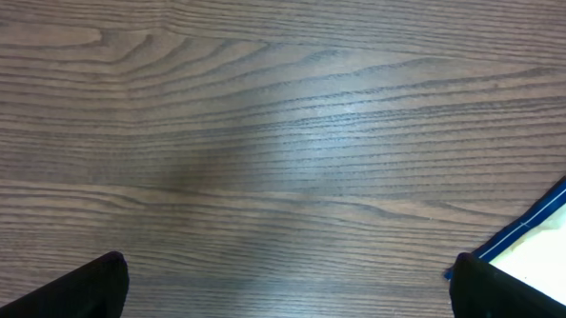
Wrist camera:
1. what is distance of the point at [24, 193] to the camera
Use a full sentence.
The distance from the camera to the point at [24, 193] comes out to 24.4 cm.
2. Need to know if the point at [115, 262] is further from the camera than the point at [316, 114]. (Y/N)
N
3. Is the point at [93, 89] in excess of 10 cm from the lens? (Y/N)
Y
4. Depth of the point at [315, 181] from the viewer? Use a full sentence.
The depth at the point at [315, 181] is 25.5 cm.
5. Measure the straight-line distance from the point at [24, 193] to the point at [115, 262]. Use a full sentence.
The segment joining the point at [24, 193] and the point at [115, 262] has a length of 22.0 cm.
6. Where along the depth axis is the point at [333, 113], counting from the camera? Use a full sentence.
Judging by eye, the point at [333, 113] is 25.4 cm from the camera.
